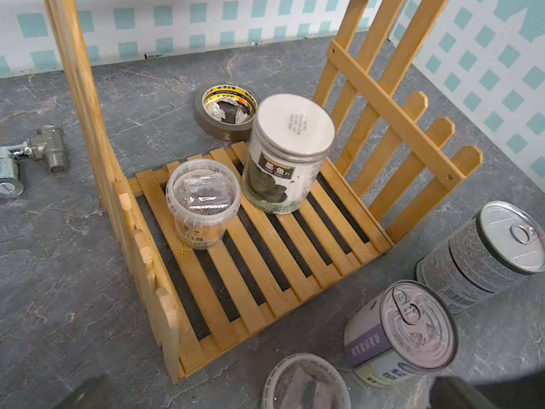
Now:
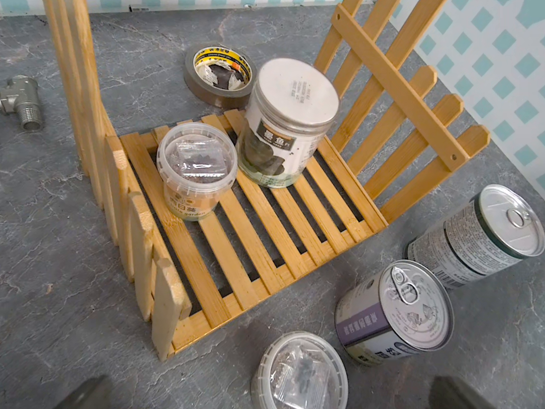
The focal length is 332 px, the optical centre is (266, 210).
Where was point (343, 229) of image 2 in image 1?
[348, 251]
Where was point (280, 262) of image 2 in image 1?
[286, 286]
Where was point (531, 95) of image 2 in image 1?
[542, 106]
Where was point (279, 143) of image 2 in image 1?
[279, 173]
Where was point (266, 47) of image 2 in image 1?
[271, 81]
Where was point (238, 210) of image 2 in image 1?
[245, 237]
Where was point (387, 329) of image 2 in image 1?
[390, 349]
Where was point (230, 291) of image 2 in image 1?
[237, 316]
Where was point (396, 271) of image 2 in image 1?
[398, 291]
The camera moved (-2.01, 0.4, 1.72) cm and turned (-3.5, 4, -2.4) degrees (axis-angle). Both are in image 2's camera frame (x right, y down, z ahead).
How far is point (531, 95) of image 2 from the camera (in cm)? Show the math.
In image 1: (542, 106)
Lens distortion: small, but non-square pixels can throw off triangulation
Depth by eye ≈ 61.4 cm
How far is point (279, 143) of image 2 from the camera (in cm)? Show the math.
In image 1: (279, 173)
Lens distortion: small
Without the rotation = (279, 173) rotated by (3.5, -4, 2.4) degrees = (258, 152)
Shift in x = 258 − 279 = -21 px
Pixels from centre = 258 − 266 = -8 px
Depth = (focal length × move right − pixels from centre × move ahead) ÷ shift = (332 × (-2.01) − (-8) × 1.72) ÷ (-21) = (-667.32 − (-13.76)) ÷ (-21) = -653.56 ÷ (-21) = 31.1 cm
